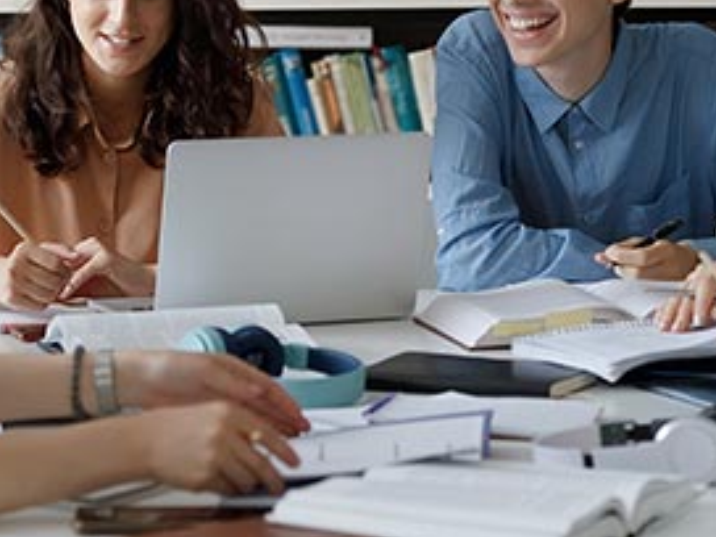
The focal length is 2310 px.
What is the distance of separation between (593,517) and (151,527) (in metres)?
0.30

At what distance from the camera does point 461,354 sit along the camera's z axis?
2278mm

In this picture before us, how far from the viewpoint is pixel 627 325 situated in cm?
232

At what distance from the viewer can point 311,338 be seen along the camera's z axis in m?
2.44

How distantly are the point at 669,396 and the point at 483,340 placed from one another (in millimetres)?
339

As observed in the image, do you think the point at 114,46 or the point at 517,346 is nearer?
the point at 517,346

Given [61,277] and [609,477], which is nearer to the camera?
[609,477]

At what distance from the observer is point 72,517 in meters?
1.63

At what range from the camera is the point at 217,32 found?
2.95 metres

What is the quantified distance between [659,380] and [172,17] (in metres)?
1.07

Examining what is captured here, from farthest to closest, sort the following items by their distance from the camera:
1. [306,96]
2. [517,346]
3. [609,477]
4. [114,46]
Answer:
[306,96]
[114,46]
[517,346]
[609,477]

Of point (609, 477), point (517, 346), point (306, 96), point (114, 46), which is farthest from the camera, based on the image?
point (306, 96)

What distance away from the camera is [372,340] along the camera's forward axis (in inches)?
95.5

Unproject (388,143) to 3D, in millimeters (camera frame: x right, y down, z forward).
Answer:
(32, -134, 2469)

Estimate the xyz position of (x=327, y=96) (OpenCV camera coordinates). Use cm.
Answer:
(-5, -31, 411)

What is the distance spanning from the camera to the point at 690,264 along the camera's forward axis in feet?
8.72

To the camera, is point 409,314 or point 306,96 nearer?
point 409,314

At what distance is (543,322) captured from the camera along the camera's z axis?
237cm

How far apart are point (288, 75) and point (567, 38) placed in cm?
112

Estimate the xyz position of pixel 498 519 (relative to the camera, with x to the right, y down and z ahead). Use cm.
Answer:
(9, 16, 148)

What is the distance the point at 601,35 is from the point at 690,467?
4.81ft

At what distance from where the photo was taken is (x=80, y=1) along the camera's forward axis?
2918 millimetres

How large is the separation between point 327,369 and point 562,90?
3.72 ft
